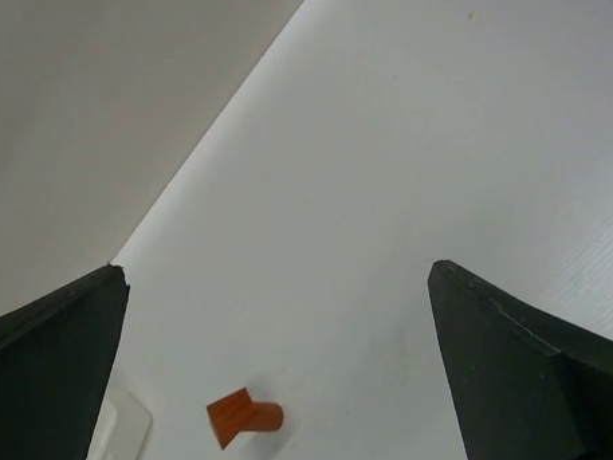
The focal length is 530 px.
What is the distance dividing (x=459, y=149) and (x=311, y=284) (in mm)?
208

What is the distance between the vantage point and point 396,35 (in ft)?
1.955

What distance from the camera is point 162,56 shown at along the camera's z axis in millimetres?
656

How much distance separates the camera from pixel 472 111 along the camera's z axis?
0.512 m

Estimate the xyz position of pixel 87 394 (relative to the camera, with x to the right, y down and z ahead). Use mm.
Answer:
(-51, 38, 123)

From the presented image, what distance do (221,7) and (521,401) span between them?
2.152ft

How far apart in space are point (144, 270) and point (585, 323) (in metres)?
0.579

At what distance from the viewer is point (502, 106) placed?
49.5 centimetres

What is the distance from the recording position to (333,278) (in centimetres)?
56.3

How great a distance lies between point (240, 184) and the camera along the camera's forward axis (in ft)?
2.271

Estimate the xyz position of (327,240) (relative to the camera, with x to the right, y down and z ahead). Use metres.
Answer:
(0.023, 0.011, 0.580)

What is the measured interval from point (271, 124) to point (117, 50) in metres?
0.208

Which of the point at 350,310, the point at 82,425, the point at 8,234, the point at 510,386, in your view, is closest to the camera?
the point at 510,386

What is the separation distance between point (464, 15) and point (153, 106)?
15.84 inches

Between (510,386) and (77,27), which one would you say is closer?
(510,386)

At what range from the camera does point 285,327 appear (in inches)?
23.03

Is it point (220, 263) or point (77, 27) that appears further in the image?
point (220, 263)

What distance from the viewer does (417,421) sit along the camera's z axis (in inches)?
18.37

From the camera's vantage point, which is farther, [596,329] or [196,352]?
[196,352]

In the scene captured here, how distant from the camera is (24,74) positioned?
1.926 ft

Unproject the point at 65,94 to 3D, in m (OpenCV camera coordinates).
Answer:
(-0.292, -0.164, 0.625)

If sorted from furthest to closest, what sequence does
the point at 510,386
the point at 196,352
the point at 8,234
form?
the point at 8,234, the point at 196,352, the point at 510,386

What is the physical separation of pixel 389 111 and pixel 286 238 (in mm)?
184
